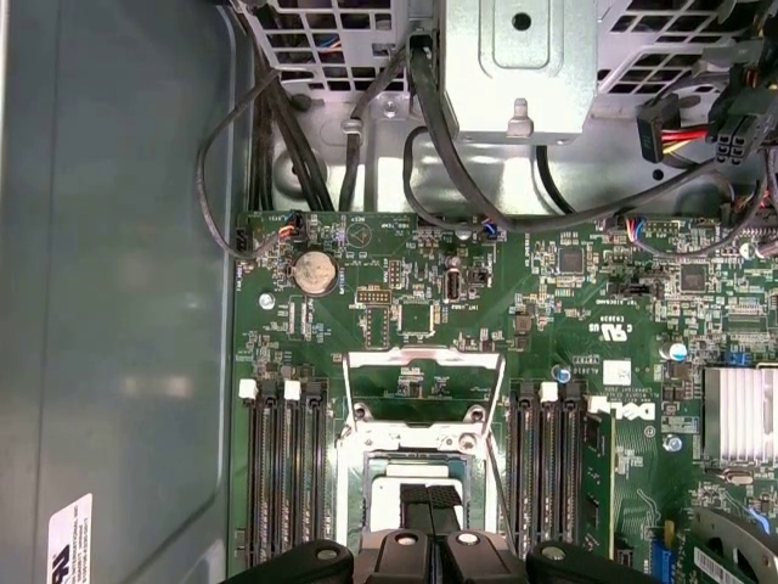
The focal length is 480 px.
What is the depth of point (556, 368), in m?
0.229
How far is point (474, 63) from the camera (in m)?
0.152
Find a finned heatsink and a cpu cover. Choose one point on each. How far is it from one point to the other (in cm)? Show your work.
Finned heatsink: at (740, 415), depth: about 21.3 cm
Cpu cover: at (424, 355), depth: about 23.1 cm
Difference in the image plane: about 14.3 cm
Depth difference = 23.1 - 21.3 = 1.8 cm
Straight-line distance = sqrt(difference in the image plane^2 + depth difference^2) = sqrt(14.3^2 + 1.8^2) = 14.4 cm
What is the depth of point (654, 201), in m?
0.240
